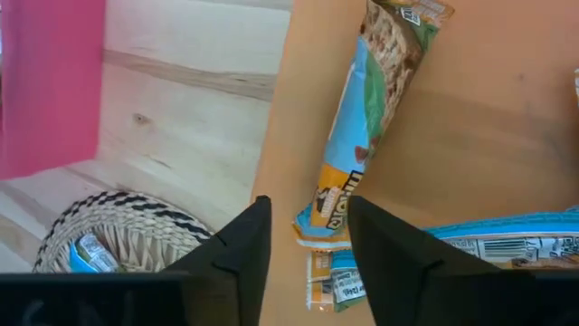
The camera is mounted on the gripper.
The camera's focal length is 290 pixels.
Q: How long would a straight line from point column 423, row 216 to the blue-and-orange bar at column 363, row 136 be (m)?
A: 0.054 meters
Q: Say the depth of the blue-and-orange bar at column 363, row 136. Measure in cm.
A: 12.7 centimeters
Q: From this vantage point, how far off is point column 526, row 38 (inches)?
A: 4.8 inches
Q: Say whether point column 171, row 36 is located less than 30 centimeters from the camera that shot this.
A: yes
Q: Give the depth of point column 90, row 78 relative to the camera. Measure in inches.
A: 9.4 inches
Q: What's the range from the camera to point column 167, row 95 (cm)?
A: 21.6 centimeters
